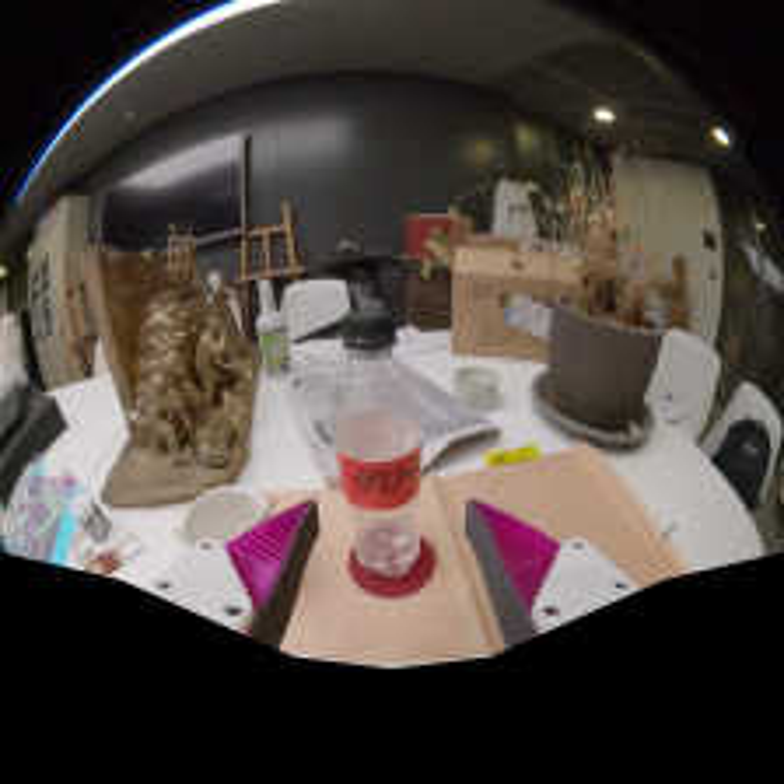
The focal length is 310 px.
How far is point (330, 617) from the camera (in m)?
0.221
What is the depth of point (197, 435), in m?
0.367
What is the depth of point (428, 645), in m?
0.193
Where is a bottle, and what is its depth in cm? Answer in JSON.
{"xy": [376, 432], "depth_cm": 17.7}
